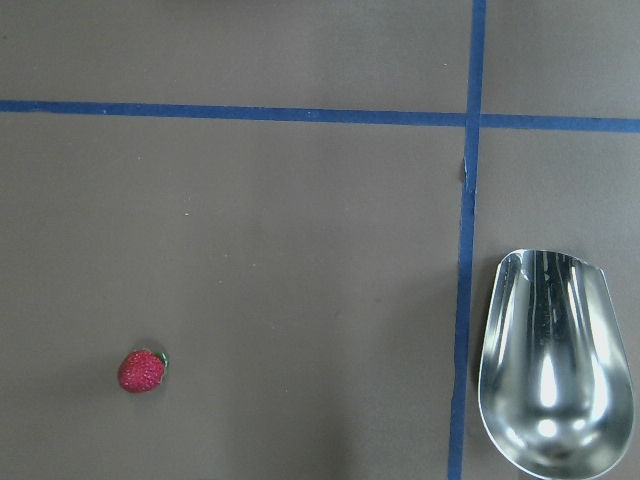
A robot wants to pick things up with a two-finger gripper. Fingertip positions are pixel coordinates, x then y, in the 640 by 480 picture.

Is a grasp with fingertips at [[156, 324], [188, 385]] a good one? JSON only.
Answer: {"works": false, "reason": "slips"}

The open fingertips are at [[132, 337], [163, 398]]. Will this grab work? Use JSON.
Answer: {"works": true}

